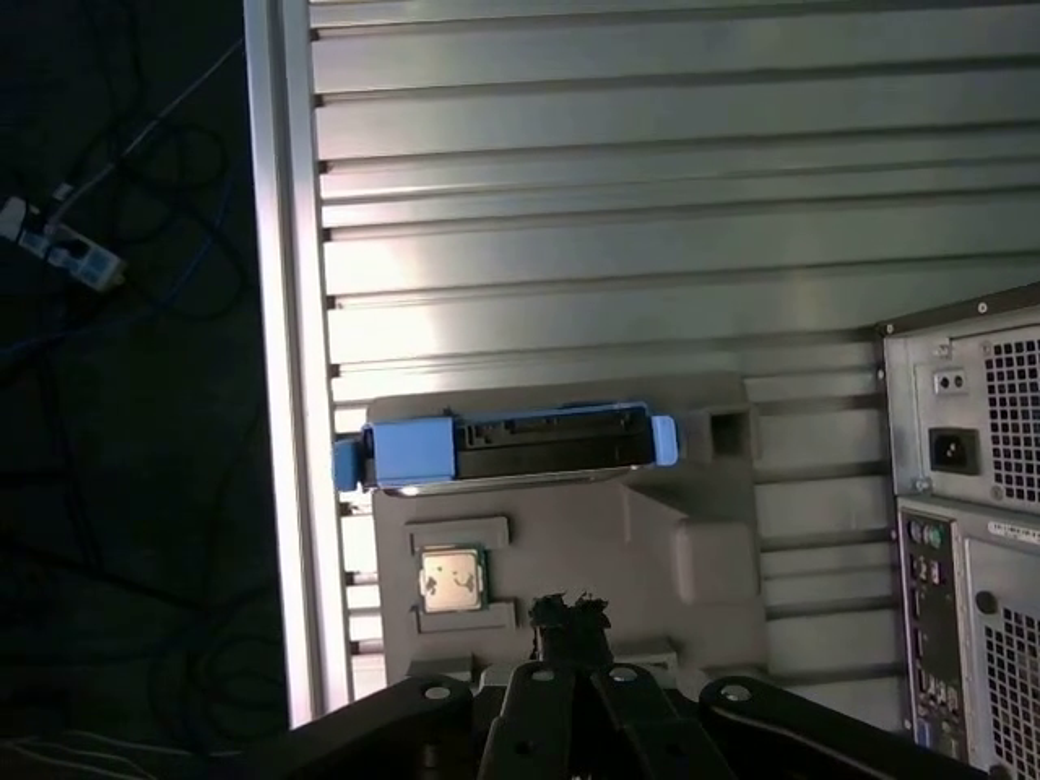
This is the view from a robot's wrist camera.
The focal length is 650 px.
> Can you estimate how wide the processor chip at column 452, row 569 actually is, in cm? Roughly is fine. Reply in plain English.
3 cm
